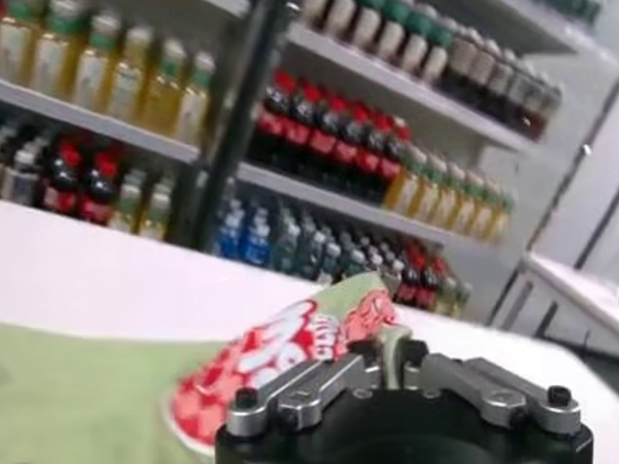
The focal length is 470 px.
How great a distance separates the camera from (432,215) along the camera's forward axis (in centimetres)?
140.5

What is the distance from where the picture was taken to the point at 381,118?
53.53 inches

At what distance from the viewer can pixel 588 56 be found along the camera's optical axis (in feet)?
4.540

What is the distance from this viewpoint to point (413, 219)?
1392 mm

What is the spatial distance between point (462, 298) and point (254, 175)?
31.48 inches

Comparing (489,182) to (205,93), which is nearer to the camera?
(205,93)

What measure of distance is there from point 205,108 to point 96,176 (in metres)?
0.299

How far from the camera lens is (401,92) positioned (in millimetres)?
1259

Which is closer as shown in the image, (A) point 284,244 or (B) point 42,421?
(B) point 42,421

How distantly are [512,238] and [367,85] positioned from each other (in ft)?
2.233

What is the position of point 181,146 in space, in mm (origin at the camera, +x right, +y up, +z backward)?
(-294, 198, -1136)

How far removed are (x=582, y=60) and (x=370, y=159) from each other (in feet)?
2.551

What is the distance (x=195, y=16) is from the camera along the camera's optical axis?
4.413 feet

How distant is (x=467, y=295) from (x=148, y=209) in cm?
100.8

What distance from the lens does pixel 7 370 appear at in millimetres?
285

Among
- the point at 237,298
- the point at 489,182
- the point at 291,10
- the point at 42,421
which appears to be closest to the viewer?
the point at 42,421

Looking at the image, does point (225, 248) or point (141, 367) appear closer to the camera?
point (141, 367)

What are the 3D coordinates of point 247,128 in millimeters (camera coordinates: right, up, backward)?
(-136, 233, -1083)

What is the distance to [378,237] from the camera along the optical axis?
1.607 meters

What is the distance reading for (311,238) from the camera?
1337 mm

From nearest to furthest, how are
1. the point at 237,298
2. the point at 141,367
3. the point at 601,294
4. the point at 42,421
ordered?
1. the point at 42,421
2. the point at 141,367
3. the point at 237,298
4. the point at 601,294

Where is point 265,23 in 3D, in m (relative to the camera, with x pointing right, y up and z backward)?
(-0.091, 0.445, -1.023)

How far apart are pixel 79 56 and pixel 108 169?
0.251m
